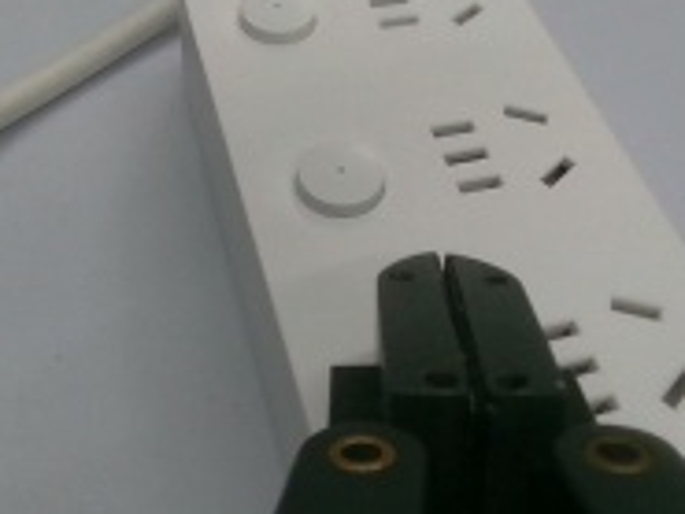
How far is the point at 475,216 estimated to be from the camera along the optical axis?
130mm

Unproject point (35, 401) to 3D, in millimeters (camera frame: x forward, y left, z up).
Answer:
(139, 53, -25)

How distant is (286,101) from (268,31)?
0.055 ft

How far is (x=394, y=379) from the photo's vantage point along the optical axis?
0.260 ft

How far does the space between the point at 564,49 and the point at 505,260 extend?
0.100 m

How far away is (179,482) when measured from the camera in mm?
132

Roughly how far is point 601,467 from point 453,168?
0.249ft

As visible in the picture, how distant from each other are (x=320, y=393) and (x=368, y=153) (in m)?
0.053

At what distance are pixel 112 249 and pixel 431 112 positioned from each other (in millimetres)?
67

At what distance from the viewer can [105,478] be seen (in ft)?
0.433

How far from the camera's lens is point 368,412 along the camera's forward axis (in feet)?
0.282

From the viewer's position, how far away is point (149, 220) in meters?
0.163

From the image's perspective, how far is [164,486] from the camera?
132mm

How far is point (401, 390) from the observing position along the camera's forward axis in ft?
0.254

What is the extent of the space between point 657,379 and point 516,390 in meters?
0.047

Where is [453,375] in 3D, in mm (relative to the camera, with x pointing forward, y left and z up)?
(80, -11, -12)

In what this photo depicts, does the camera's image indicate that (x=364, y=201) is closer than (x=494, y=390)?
No

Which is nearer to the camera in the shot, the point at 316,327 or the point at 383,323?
the point at 383,323

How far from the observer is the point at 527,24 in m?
0.159

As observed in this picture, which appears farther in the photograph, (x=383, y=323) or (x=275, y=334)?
(x=275, y=334)

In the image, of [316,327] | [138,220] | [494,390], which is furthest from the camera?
[138,220]

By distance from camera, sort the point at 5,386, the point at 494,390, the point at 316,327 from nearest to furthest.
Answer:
the point at 494,390, the point at 316,327, the point at 5,386

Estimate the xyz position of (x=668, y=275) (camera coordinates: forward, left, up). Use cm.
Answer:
(12.5, -5.1, -0.3)
